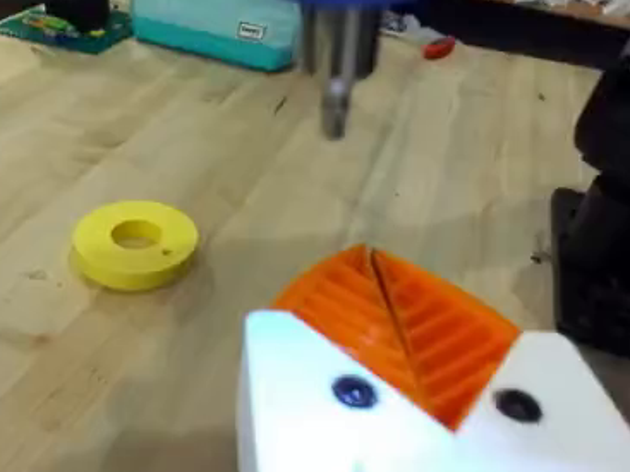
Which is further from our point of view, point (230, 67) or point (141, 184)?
point (230, 67)

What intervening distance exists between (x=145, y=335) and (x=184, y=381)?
44mm

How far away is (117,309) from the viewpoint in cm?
39.4

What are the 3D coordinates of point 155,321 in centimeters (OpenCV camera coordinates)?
(-10.2, 5.5, 39.2)

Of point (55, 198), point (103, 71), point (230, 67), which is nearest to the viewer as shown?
point (55, 198)

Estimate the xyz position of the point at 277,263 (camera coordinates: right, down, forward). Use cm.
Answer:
(-2.8, 2.0, 46.1)

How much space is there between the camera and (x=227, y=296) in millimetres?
423

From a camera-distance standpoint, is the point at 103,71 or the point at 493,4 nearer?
the point at 103,71

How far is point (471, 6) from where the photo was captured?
1.067m

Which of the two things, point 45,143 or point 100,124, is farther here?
point 100,124

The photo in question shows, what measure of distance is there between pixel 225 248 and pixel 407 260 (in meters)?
0.138

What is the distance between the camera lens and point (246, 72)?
2.476ft

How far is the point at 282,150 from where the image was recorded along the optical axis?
1.985 feet

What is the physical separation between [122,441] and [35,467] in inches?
1.78

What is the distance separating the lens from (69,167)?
52.6 cm

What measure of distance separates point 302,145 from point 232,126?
76 mm

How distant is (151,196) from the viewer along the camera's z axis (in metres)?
0.509

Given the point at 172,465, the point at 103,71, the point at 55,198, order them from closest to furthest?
1. the point at 172,465
2. the point at 55,198
3. the point at 103,71

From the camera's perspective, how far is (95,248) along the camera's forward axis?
418mm

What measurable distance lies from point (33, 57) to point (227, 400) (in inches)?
22.12

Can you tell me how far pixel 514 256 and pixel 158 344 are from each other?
0.288 metres

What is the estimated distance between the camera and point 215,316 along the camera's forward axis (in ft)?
1.330

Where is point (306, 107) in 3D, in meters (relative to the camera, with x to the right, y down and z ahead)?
(-0.011, -0.142, 0.695)
